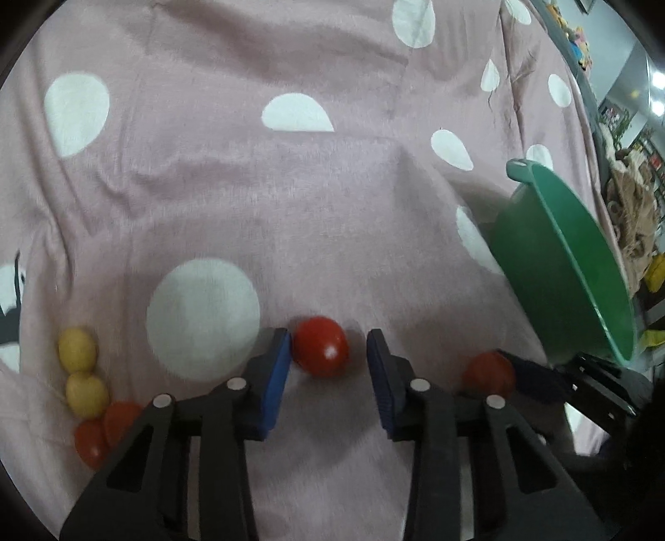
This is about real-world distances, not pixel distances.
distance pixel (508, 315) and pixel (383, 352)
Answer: 0.092 m
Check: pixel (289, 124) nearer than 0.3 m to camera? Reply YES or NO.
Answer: YES
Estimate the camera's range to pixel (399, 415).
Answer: 0.069 m
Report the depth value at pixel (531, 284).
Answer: 0.131 m
